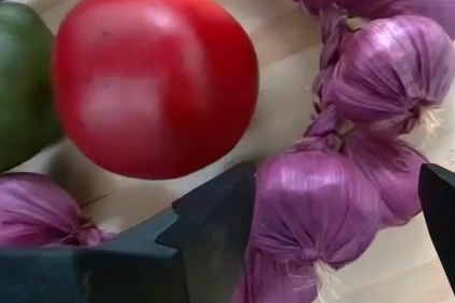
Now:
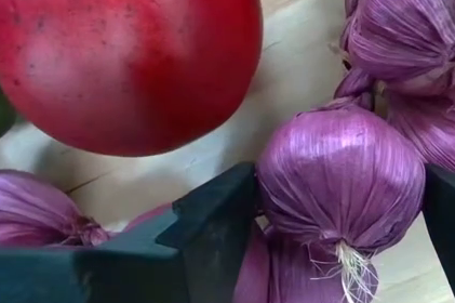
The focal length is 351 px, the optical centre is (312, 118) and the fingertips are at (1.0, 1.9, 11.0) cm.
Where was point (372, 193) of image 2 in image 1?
[346, 220]
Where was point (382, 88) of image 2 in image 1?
[344, 130]
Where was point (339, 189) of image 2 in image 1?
[322, 218]
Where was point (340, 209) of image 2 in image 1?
[321, 233]
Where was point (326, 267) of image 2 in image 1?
[303, 280]
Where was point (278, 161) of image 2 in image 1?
[271, 193]
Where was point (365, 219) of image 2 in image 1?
[339, 240]
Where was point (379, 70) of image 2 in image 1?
[357, 112]
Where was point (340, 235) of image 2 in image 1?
[318, 253]
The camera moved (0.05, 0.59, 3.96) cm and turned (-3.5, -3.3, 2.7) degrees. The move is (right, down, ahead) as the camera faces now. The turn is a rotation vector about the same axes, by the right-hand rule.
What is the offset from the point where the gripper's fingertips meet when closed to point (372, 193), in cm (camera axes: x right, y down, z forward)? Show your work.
In image 1: (346, 220)
Lens distortion: small
Corrected for the turn = (346, 220) rotated by (3.5, 3.3, -2.7) degrees = (370, 196)
Shift in y = 196 - 193 = 3 px, too small to triangulate
Depth by eye: about 9.2 cm
Right of the camera = (x - centre x) * depth / focal length = (372 - 312) * 9.2 / 351 = 1.6 cm
Down from the camera = (y - centre y) * depth / focal length = (193 - 118) * 9.2 / 351 = 2.0 cm
From the fingertips = (right, down, depth) - fingertips = (1.6, 2.0, 9.2) - (1.0, 1.9, 11.0) = (0.6, 0.1, -1.8) cm
Between the fingers? yes
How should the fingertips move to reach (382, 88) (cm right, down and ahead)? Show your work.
In image 1: (344, 130)
Lens distortion: small
Corrected for the turn = (344, 130) rotated by (3.5, 3.3, -2.7) degrees = (365, 107)
Shift in y = 107 - 88 = 19 px
Pixels from centre = 107 - 118 = -11 px
Depth = (focal length * move down - pixels from centre * move ahead) / shift = (351 * 0.59 - (-11) * 3.96) / 19 = (207.09 - (-43.56)) / 19 = 250.65 / 19 = 13.2 cm
Right of the camera = (x - centre x) * depth / focal length = (382 - 312) * 13.2 / 351 = 2.6 cm
Down from the camera = (y - centre y) * depth / focal length = (88 - 118) * 13.2 / 351 = -1.1 cm
From the fingertips = (right, down, depth) - fingertips = (2.6, -1.1, 13.2) - (1.0, 1.9, 11.0) = (1.6, -3.0, 2.2) cm
Between the fingers? no
